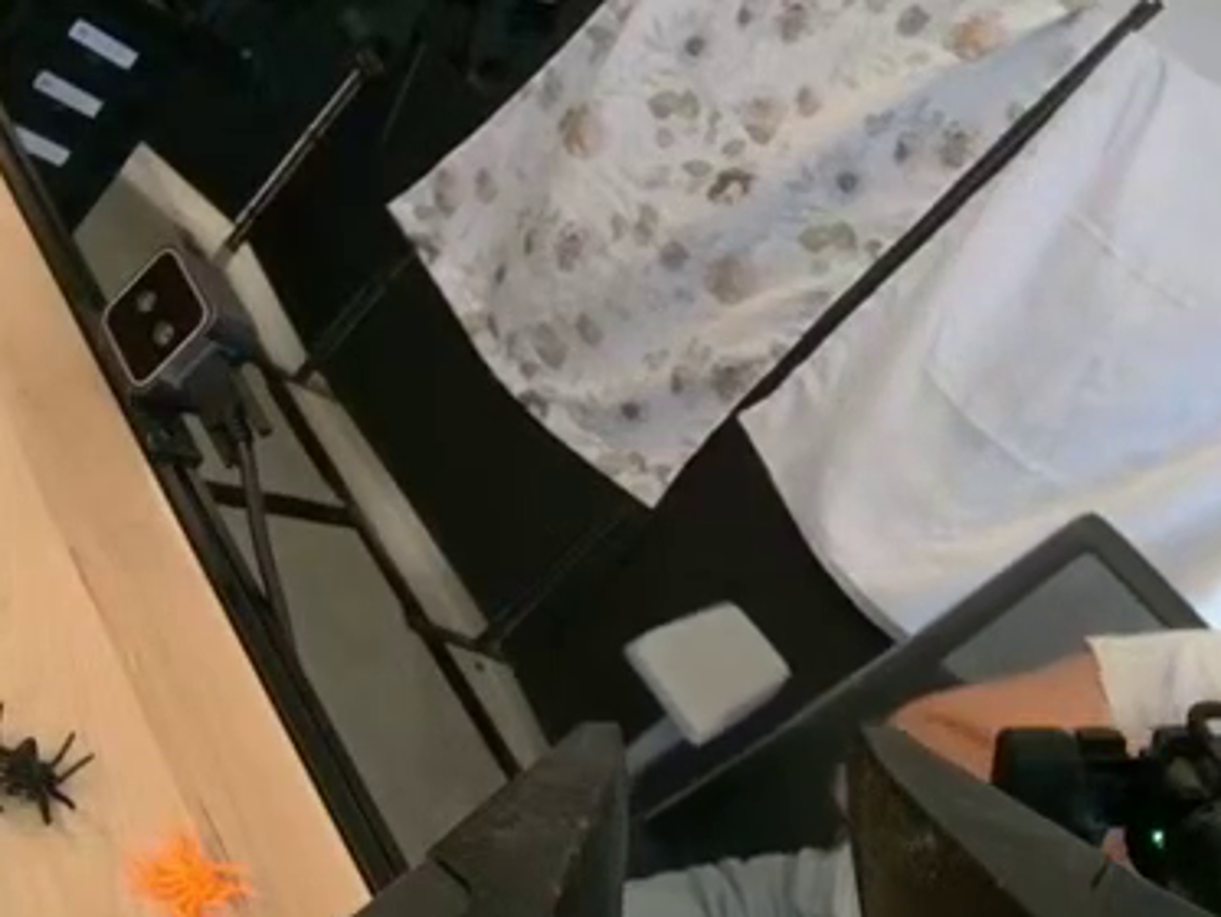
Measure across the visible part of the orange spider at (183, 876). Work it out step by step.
Physical span ≈ 2.1 cm
Endpoints: (158, 855), (221, 906)
Apparent span = √((221 − 158)² + (906 − 855)²) = 81 px
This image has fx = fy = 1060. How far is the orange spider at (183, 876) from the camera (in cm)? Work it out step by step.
Depth = focal length × physical span ÷ apparent span = 1060 × 2.1 ÷ 81 = 27.5 cm
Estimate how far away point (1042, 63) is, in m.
2.006
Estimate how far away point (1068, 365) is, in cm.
174.5
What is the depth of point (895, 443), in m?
1.883
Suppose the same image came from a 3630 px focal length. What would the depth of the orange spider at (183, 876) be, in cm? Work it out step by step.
Depth = focal length × physical span ÷ apparent span = 3630 × 2.1 ÷ 81 = 94.1 cm
